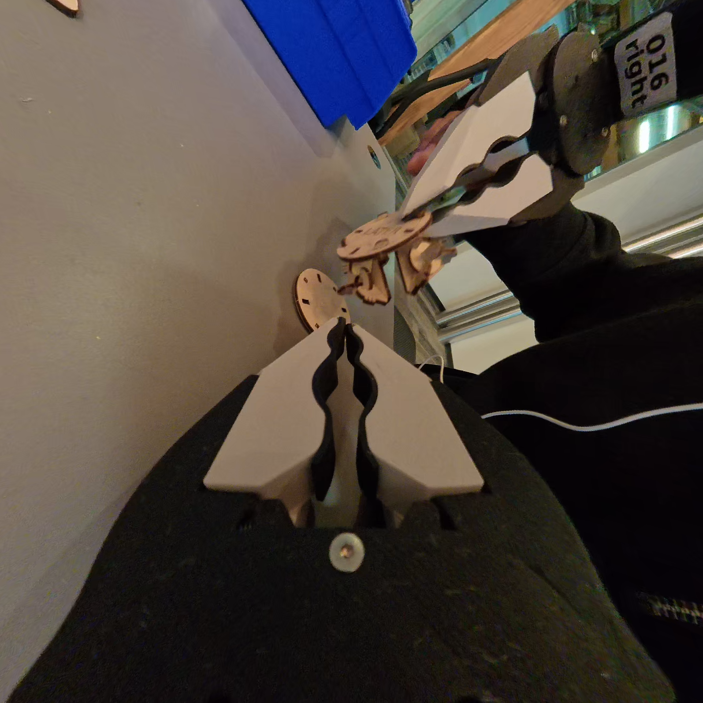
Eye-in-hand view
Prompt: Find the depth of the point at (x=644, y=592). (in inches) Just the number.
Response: 6.1

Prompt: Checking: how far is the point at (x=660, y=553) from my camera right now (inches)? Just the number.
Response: 6.3

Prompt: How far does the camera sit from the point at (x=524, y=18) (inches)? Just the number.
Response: 72.3

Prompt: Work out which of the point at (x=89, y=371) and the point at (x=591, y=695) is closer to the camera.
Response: point at (x=591, y=695)

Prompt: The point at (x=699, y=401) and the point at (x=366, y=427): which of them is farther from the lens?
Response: point at (x=699, y=401)

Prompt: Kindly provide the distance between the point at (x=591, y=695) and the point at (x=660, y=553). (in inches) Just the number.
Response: 7.7

